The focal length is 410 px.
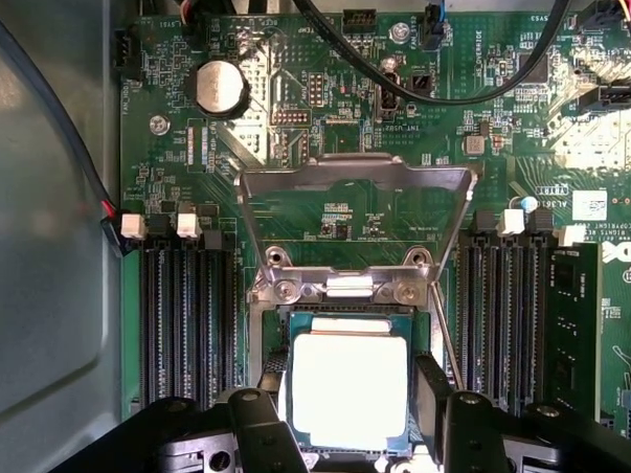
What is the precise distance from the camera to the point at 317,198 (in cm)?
16.3

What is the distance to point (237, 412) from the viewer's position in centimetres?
9.2

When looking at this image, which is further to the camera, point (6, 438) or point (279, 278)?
point (279, 278)

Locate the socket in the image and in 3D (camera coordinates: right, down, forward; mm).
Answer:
(346,291), at (12, 21, 156)

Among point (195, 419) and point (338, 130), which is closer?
point (195, 419)

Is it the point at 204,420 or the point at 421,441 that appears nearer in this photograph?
the point at 204,420

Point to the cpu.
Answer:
[348, 391]

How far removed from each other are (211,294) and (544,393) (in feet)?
0.438

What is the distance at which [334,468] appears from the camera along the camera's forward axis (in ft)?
0.521

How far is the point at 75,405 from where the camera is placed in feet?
0.460

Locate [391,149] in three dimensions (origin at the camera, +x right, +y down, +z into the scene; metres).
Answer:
(0.030, -0.034, 0.162)

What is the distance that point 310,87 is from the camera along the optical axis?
0.162 metres

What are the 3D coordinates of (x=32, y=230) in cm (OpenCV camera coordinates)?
(-8.3, -0.2, 12.0)

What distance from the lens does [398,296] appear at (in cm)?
15.6

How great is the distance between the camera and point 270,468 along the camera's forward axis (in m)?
0.071

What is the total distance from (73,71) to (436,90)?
0.131 metres

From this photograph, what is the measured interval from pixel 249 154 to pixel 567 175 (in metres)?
0.125

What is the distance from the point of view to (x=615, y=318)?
0.525 feet

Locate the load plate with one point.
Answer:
[357,173]

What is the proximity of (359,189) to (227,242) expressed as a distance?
2.18 inches
